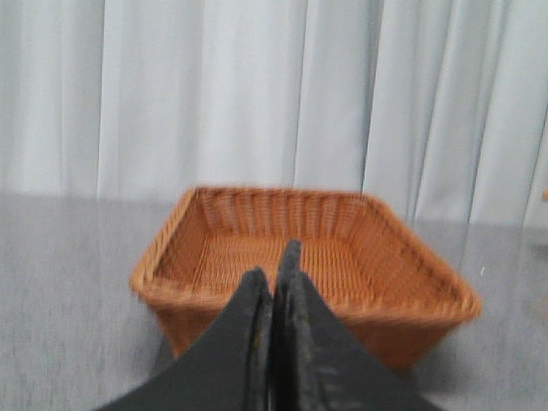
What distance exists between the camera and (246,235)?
62.3 centimetres

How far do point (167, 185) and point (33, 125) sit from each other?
0.733 feet

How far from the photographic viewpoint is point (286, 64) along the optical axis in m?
0.750

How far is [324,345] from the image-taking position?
0.082 meters

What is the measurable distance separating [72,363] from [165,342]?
0.219 ft

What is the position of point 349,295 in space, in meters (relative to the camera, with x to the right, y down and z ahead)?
(0.071, 0.085, 0.462)

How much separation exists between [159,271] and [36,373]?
10.2 centimetres

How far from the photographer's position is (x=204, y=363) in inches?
2.97

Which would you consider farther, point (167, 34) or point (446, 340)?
point (167, 34)

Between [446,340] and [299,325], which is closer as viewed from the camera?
[299,325]

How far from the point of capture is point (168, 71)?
0.750 m

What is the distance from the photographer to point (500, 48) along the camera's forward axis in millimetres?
760

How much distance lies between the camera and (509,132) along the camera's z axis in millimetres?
792

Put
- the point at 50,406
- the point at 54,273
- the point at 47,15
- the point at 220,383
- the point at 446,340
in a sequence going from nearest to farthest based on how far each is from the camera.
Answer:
the point at 220,383
the point at 50,406
the point at 446,340
the point at 54,273
the point at 47,15

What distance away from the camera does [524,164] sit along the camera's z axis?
2.645 ft

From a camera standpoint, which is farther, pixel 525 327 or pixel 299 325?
pixel 525 327

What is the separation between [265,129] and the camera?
2.548 ft

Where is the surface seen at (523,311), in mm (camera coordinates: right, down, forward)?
(248, 105, 486)

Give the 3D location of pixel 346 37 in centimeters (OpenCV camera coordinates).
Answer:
(11.1, -25.9, 74.2)

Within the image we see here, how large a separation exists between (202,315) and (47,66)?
59.1 centimetres

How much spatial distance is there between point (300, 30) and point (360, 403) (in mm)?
735

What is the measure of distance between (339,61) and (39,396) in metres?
0.611

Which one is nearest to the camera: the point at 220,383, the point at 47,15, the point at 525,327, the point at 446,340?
the point at 220,383
